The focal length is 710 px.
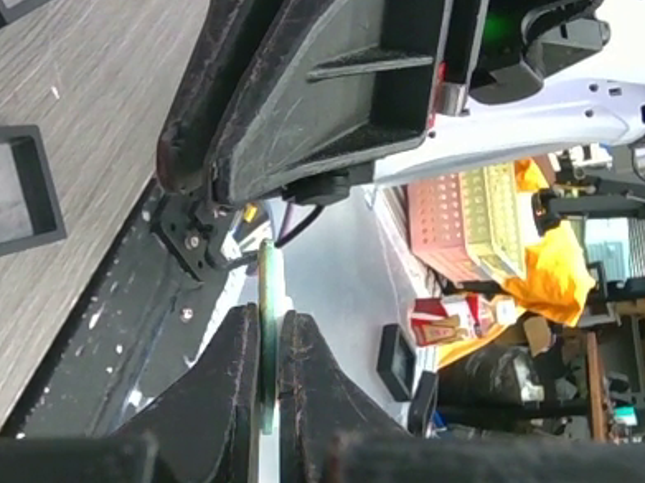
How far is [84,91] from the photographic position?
47.4 cm

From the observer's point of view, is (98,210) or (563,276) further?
(563,276)

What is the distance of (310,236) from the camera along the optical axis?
0.754 meters

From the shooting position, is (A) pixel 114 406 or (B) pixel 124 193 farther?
(B) pixel 124 193

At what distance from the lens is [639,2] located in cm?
36.3

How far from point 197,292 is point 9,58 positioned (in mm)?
219

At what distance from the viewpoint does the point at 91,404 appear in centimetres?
43.2

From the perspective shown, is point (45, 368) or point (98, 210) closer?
point (45, 368)

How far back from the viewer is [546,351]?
3.556 m

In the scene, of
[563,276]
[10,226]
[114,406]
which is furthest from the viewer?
[563,276]

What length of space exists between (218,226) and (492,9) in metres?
0.324

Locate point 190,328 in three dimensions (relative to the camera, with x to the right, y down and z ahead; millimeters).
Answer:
(-100, 65, 530)

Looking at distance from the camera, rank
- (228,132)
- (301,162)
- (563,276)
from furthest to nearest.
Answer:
(563,276), (301,162), (228,132)

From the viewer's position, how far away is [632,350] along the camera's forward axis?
411.6 cm

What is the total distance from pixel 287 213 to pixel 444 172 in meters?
0.183

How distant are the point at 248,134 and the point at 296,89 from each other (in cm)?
1.9

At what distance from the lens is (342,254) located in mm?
821

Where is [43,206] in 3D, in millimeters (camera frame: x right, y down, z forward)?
(-163, -20, 407)

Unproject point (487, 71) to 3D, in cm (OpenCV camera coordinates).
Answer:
(7.2, -7.5, 31.6)

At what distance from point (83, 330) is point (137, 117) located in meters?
0.171

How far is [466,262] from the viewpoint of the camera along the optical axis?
1.086 m

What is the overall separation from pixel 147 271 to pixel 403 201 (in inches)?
24.20

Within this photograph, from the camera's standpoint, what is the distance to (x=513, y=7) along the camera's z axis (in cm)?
29.9
